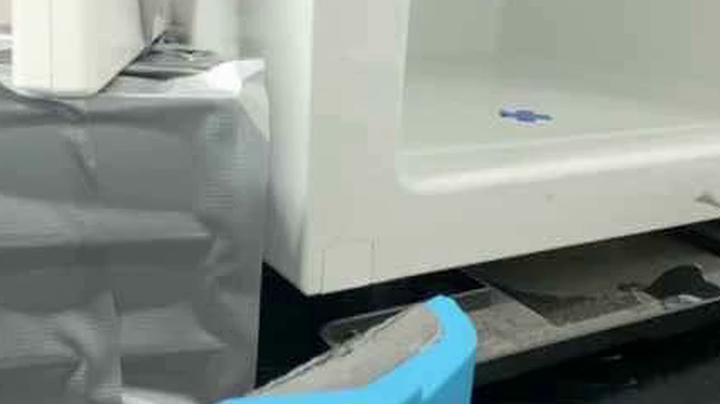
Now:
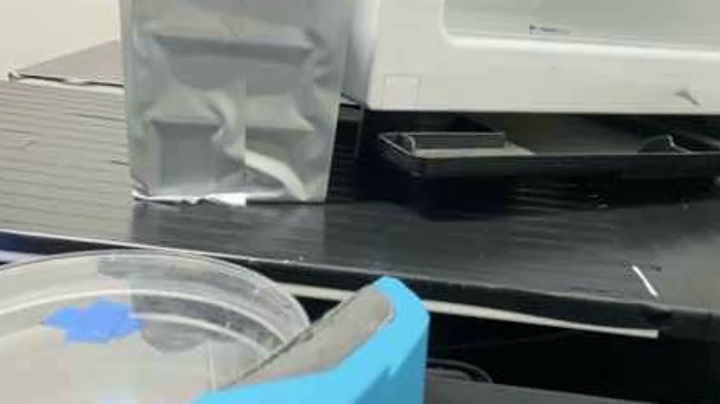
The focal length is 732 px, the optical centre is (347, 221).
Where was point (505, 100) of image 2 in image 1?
[488, 247]
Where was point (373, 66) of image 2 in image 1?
[306, 238]
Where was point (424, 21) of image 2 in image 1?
[372, 168]
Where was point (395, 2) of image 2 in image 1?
[329, 150]
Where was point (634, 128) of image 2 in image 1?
[640, 235]
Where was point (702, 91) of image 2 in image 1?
out of view
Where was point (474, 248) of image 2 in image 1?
out of view
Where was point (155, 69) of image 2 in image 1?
out of view
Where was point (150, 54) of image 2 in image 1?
out of view
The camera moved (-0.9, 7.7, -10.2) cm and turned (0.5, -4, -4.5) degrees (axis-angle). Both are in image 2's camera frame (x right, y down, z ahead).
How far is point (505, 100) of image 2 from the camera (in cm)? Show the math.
In image 1: (488, 247)
Lens distortion: small
With the camera's turn undone = (488, 247) rotated by (-0.5, 4, 4.5) degrees = (539, 267)
Shift in y = 267 - 100 = 167 px
Pixels from centre = 267 - 221 = 46 px
Depth = (focal length * move down - pixels from centre * move ahead) / shift = (732 * 7.7 - 46 * (-10.2)) / 167 = (5636.4 - (-469.2)) / 167 = 6105.6 / 167 = 36.6 cm
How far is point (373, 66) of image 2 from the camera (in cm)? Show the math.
In image 1: (306, 238)
Lens distortion: small
With the camera's turn undone = (306, 238) rotated by (-0.5, 4, 4.5) degrees = (356, 243)
Shift in y = 243 - 66 = 177 px
Pixels from centre = 243 - 221 = 22 px
Depth = (focal length * move down - pixels from centre * move ahead) / shift = (732 * 7.7 - 22 * (-10.2)) / 177 = (5636.4 - (-224.4)) / 177 = 5860.8 / 177 = 33.1 cm
